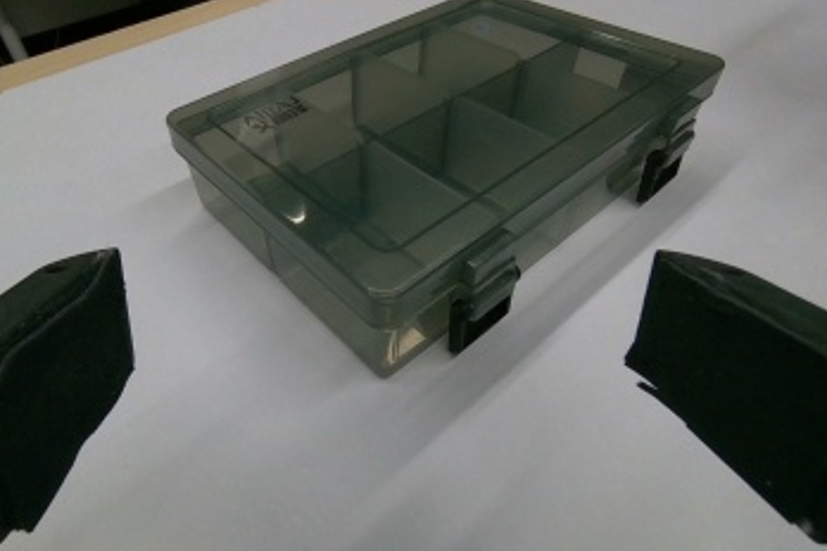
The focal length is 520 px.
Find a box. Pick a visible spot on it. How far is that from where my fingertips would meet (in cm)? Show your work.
Where the fingertips would meet: at (393, 275), depth ≈ 11.2 cm
Box: at (438, 160), depth ≈ 23.4 cm
Ahead = object depth - fingertip depth = 23.4 - 11.2 = 12.2 cm
Right of the fingertips ≈ 3.2 cm
Down from the fingertips ≈ -5.0 cm
Distance = sqrt(ahead^2 + right^2 + down^2) = sqrt(12.2^2 + 3.2^2 + (-5.0)^2) = 13.6 cm
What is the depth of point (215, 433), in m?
0.162
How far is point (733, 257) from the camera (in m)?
0.201
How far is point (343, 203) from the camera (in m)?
0.170
